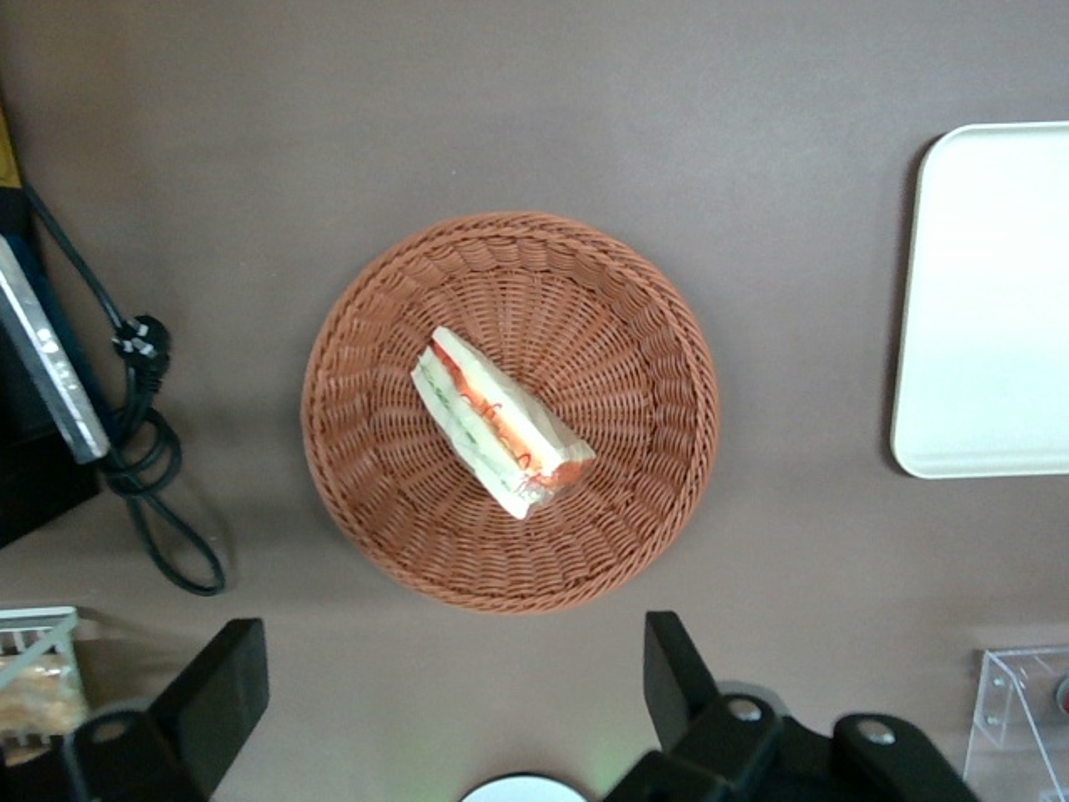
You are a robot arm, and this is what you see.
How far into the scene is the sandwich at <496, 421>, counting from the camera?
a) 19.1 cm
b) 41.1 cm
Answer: b
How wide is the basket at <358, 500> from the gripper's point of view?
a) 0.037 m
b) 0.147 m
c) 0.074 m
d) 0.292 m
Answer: d
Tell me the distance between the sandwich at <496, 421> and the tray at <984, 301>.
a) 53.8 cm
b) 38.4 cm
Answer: b
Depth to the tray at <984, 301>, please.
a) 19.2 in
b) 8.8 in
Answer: a
